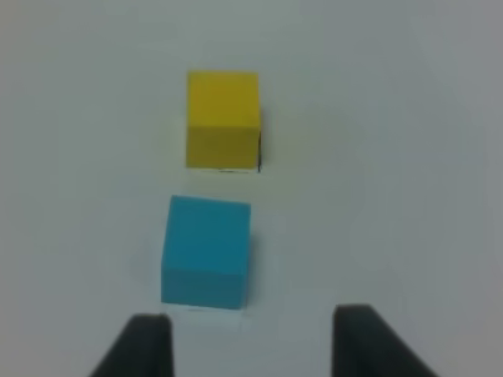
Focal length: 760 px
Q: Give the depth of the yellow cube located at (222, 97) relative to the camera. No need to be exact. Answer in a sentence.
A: The distance from the camera to the yellow cube located at (222, 97) comes out to 17 inches.
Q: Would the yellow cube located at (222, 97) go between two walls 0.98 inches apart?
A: Nope
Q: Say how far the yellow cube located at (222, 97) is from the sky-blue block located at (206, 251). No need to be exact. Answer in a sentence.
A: The vector from the yellow cube located at (222, 97) to the sky-blue block located at (206, 251) has a length of 4 inches.
